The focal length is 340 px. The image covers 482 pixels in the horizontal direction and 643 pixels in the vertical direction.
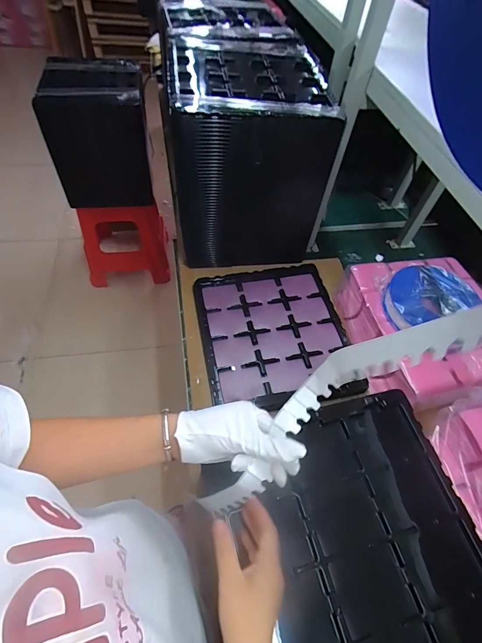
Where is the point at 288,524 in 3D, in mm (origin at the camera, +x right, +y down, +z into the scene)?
(64, 271, 455)

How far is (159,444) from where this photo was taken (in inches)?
15.09

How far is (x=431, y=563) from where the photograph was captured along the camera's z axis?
44.6cm

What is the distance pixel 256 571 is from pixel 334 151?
0.730 meters

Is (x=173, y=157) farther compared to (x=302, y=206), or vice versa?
(x=302, y=206)

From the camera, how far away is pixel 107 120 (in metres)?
1.136

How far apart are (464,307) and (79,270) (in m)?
1.794

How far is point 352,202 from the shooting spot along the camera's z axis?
1169 millimetres

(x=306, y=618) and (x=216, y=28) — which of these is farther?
(x=216, y=28)

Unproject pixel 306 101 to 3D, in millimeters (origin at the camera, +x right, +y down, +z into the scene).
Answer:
(129, -430, 667)

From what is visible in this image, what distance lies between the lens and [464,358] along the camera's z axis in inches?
26.71

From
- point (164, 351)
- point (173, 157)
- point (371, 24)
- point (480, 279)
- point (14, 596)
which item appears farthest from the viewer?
point (164, 351)

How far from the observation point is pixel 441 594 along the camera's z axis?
42.8 centimetres

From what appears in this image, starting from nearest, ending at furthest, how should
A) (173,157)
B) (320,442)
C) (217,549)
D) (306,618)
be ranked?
1. (217,549)
2. (306,618)
3. (320,442)
4. (173,157)

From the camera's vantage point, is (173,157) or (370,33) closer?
(370,33)

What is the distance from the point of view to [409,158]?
1033 millimetres

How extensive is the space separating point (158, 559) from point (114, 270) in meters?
1.558

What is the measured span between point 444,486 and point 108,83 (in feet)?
4.639

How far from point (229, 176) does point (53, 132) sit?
75.3 cm

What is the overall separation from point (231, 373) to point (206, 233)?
1.340 feet

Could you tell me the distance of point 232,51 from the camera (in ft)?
2.569

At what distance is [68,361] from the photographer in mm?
1534

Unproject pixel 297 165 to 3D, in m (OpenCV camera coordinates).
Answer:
(0.125, -0.343, 0.751)
